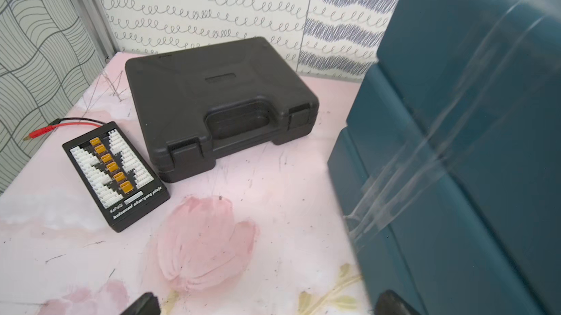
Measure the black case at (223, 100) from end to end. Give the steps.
Actual span ~ 22.0 cm
Edge pixels: (140, 124), (300, 79)
Apparent span = sqrt((300 - 140)**2 + (124 - 79)**2) = 166 px
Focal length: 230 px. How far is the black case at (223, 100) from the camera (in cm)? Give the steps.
Depth = focal length * actual span / apparent span = 230 * 22.0 / 166 = 30.5 cm
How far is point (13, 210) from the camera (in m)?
0.260
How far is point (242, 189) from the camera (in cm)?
30.2
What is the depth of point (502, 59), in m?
0.108
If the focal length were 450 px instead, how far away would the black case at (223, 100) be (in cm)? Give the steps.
Depth = focal length * actual span / apparent span = 450 * 22.0 / 166 = 59.6 cm
